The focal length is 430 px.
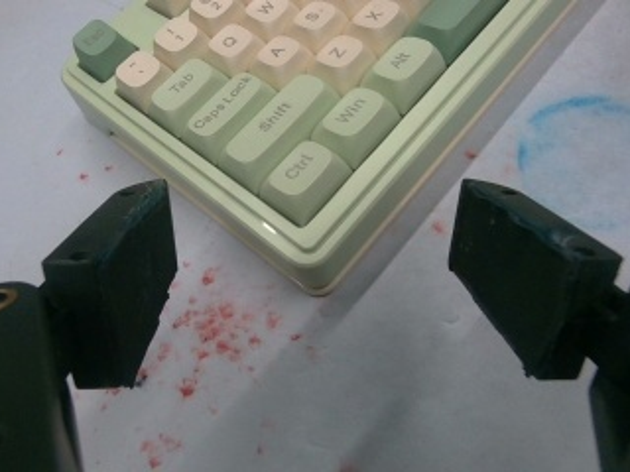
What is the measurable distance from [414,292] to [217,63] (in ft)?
0.34

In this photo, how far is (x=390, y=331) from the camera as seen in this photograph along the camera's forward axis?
12.3 cm

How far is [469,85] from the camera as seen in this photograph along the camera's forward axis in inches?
5.20

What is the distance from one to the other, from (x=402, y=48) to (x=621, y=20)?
0.281 ft

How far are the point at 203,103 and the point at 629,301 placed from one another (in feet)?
0.41

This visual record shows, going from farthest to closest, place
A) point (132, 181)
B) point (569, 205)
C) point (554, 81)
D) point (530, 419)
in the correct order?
point (132, 181), point (554, 81), point (569, 205), point (530, 419)

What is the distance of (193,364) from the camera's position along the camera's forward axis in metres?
0.13

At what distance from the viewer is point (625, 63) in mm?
147

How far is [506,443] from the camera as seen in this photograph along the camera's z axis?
10.6 centimetres

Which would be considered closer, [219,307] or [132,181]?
[219,307]

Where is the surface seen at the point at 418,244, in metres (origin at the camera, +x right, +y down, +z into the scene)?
(0.032, 0.003, 0.133)

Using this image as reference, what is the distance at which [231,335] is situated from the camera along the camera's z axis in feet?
0.43

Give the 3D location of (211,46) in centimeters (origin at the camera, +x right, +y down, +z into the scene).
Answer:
(-3.6, -6.7, 14.7)

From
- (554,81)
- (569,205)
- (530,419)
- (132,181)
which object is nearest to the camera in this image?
(530,419)

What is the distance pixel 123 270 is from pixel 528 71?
0.15m

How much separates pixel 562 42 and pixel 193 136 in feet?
0.44

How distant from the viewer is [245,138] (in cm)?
12.7

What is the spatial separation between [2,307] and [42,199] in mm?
131

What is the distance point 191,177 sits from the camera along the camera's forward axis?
134 mm

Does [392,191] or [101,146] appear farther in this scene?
[101,146]

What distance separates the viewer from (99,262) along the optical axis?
0.07 metres

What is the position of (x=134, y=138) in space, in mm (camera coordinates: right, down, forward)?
(-64, -35, 147)
